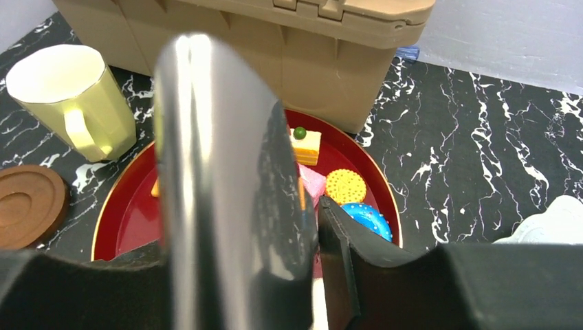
[request] Suppose the robot spins its wrist half a turn around the camera's viewing axis. Would the blue doughnut then appear right or left of the yellow mug?
[reply] left
[request] To help a person at the camera spot the blue doughnut, should I tell them it's right or left of the yellow mug?
[reply] right
[request] If a horizontal line sweeps down the photo from its top edge, which would it touch first, the yellow mug or the blue doughnut?
[reply] the yellow mug
[request] If the photo is cropped starting at the upper edge, would the yellow mug be removed before the blue doughnut?
[reply] yes
